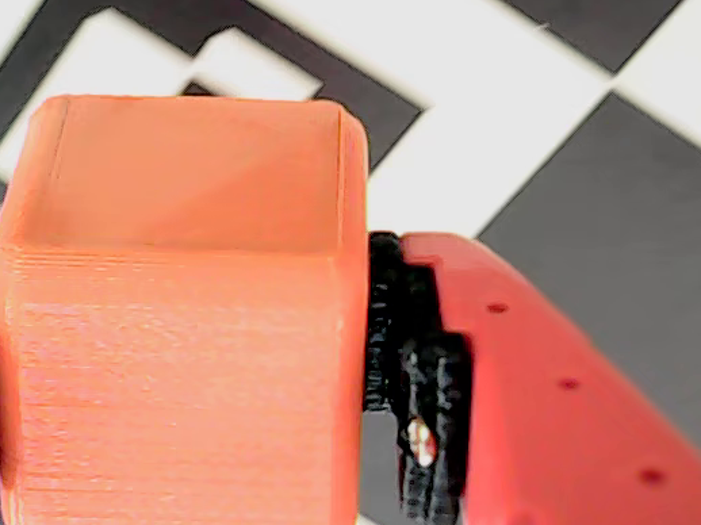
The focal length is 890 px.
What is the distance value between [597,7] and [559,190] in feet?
0.057

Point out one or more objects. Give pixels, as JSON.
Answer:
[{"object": "orange cube", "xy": [173, 336]}]

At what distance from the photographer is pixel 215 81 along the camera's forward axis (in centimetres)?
7.8

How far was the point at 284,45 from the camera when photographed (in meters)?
0.076

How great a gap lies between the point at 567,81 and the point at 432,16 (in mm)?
14

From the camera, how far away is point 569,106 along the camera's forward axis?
0.261ft

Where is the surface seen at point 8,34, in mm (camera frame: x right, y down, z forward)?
(-30, -20, 76)

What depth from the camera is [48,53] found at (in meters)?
0.076

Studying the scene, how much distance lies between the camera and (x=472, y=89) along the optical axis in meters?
0.079

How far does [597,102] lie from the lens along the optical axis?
0.261 ft

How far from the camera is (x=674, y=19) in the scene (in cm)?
7.6

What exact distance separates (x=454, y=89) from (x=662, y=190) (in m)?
0.023

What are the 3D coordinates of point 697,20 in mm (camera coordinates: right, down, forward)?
(31, -21, 76)

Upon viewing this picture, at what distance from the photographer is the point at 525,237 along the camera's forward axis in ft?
0.280
